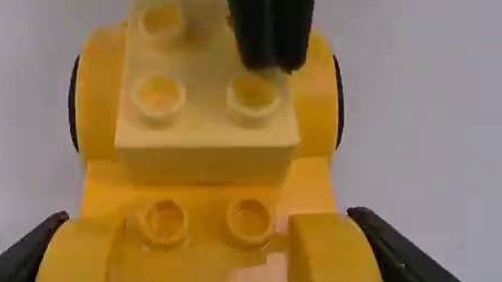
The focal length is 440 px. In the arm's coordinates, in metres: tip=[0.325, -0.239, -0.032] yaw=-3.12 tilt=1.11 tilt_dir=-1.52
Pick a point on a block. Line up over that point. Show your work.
Block: at (195, 110)
Going straight down, the gripper lands at: (210, 234)
Error right in the picture ≈ -0.001 m
Error up in the picture ≈ 0.011 m
Picture right, in the arm's axes = (cos(yaw), sin(yaw)) = (cos(-3.12), sin(-3.12)) = (-1.000, -0.022)
Picture up, in the arm's axes = (-sin(yaw), cos(yaw)) = (0.022, -1.000)
Move = error right · picture right + error up · picture up = -0.001 · (-1.000, -0.022) + 0.011 · (0.022, -1.000) = (0.001, -0.011) m
Target = tip + move = (0.325, -0.239) + (0.001, -0.011) = (0.326, -0.250) m
Distance to move = √(0.001² + (-0.011)²) = 0.011 m
Lined up to begin with (within 0.02 m)? 0.011 < 0.02, so yes
